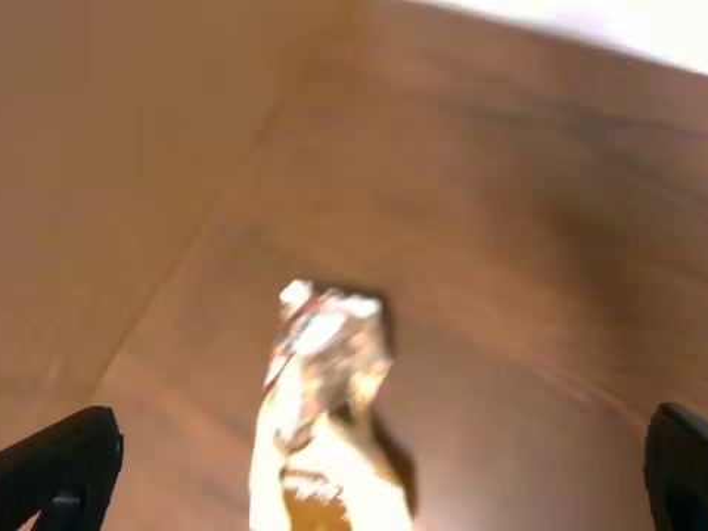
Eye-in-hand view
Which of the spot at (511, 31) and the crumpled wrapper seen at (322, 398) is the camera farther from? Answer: the spot at (511, 31)
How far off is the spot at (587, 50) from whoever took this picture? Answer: approx. 52.6 centimeters
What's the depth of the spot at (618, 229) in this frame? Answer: approx. 46.0 centimeters
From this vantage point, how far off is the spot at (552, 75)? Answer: approx. 52.6 centimeters
